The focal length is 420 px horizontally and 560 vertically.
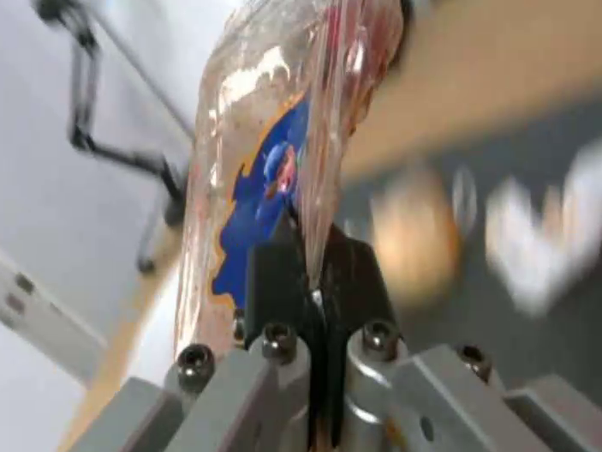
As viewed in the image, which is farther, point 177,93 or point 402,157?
point 177,93

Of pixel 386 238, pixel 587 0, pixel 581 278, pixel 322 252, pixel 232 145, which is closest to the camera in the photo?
pixel 322 252

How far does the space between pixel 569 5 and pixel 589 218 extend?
0.235 metres

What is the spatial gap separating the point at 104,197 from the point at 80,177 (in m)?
0.074

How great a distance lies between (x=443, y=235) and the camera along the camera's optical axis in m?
0.357

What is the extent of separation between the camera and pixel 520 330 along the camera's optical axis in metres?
0.316

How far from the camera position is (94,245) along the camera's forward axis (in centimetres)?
113.5

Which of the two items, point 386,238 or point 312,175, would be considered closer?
point 312,175

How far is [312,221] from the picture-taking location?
4.95 inches

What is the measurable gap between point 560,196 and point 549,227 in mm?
42

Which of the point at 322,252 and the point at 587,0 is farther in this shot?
the point at 587,0

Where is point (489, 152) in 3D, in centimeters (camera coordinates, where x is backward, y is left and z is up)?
(-42.2, -18.1, 5.3)

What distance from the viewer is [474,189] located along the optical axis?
409 millimetres

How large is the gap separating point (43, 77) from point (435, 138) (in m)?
1.005

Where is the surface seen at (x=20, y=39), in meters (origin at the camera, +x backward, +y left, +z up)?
(-0.987, 0.703, 0.351)

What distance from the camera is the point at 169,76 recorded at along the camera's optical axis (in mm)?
1013

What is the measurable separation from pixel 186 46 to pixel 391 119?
0.562 metres

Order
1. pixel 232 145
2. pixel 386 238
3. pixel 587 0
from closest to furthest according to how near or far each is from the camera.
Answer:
pixel 232 145 → pixel 386 238 → pixel 587 0

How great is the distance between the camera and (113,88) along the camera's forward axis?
1021 mm

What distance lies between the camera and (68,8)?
0.730 meters

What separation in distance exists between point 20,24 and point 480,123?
1069 mm

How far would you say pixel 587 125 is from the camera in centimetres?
36.6

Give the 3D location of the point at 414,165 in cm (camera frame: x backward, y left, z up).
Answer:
(-49.0, -12.8, 5.2)
